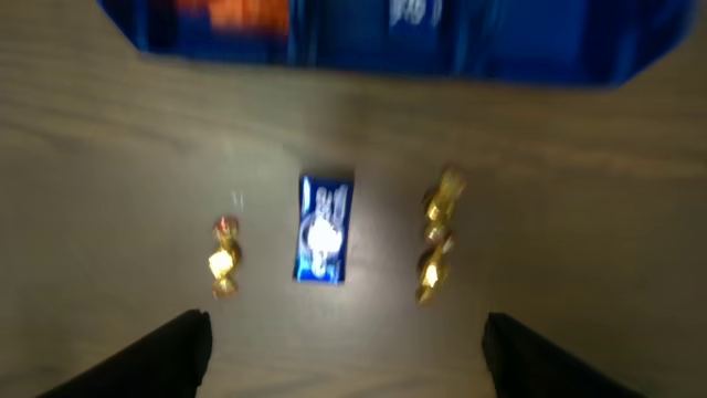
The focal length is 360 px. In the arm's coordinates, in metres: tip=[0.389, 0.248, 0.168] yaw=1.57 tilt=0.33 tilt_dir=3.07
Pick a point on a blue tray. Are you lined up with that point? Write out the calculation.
Blue tray: at (538, 42)
Where the gripper would land: (348, 210)
Error right in the image ≈ 0.133 m
Error up in the image ≈ 0.121 m
Image right, in the arm's axes = (cos(yaw), sin(yaw)) = (cos(1.57), sin(1.57)) = (0.001, 1.000)
Image up, in the arm's axes = (-sin(yaw), cos(yaw)) = (-1.000, 0.001)
Move = error right · image right + error up · image up = 0.133 · (0.001, 1.000) + 0.121 · (-1.000, 0.001) = (-0.121, 0.133) m
New position = tip + move = (0.389, 0.248) + (-0.121, 0.133) = (0.268, 0.381) m
Length of the move = √((-0.121)² + 0.133²) = 0.180 m
Lined up (within 0.02 m)? 0.180 ≥ 0.02, so no
